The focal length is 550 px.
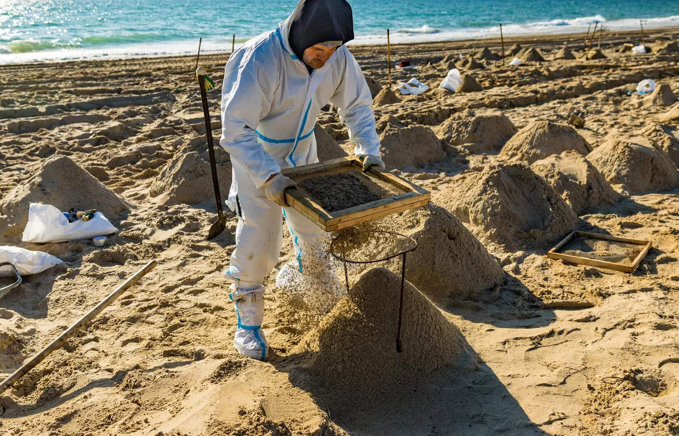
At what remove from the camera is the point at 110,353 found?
303 centimetres

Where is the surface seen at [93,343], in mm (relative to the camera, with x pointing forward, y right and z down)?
(3153, -1403, 713)

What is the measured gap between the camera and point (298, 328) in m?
3.15

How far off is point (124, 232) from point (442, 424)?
131 inches

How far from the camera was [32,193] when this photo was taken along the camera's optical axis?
4.78 meters

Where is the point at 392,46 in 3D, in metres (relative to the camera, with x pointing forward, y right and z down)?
(19.83, 1.94, -6.30)

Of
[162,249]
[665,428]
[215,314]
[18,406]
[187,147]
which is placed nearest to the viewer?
[665,428]

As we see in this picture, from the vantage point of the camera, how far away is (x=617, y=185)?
527 centimetres

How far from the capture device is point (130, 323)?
3.36 metres

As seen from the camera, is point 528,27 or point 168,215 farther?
point 528,27

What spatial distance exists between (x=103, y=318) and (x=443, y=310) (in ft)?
6.92

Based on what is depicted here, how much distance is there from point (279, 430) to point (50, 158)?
4115 millimetres

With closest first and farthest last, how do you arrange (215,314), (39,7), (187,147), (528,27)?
(215,314)
(187,147)
(528,27)
(39,7)

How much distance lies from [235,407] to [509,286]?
2128 mm

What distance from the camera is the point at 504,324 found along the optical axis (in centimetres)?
320

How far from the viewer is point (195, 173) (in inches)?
210

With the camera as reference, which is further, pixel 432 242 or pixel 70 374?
pixel 432 242

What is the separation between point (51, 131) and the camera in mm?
7969

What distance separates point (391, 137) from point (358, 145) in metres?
3.45

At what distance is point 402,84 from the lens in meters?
10.5

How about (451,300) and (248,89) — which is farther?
(451,300)

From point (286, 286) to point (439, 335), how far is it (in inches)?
44.0

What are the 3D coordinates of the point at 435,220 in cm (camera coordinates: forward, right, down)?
(362, 64, 2)
